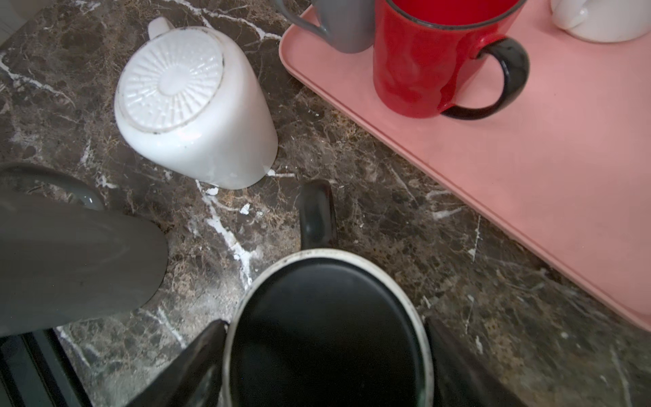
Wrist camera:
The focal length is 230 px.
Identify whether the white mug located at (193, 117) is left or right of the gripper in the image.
Left, as far as I can tell.

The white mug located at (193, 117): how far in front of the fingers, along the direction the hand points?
It's 7.4 centimetres.

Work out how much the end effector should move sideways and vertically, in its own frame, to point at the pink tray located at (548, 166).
Go 17.8 centimetres to the right and 3.1 centimetres up.

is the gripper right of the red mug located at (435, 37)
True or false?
False.

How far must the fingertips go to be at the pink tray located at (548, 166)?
Roughly 21.3 centimetres.

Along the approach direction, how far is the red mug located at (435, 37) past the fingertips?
Around 9.1 centimetres to go.

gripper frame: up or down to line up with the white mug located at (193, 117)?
In the gripper's frame, the vertical direction toward the white mug located at (193, 117) is up.

